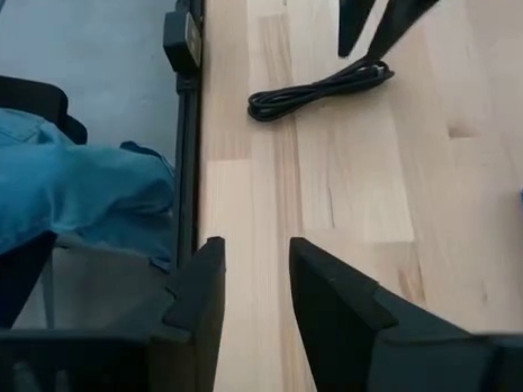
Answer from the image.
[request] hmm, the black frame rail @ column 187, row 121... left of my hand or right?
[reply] left
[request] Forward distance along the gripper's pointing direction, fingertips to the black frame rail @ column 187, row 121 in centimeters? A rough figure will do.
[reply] 27
